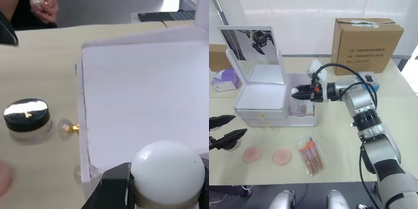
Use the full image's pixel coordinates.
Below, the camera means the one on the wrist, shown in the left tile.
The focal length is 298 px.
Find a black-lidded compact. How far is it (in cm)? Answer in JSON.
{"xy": [28, 118], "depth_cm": 34.8}
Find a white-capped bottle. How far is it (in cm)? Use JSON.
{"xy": [168, 175], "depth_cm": 8.4}
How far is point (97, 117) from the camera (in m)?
0.198
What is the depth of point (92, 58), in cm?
26.1
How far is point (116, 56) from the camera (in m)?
0.263
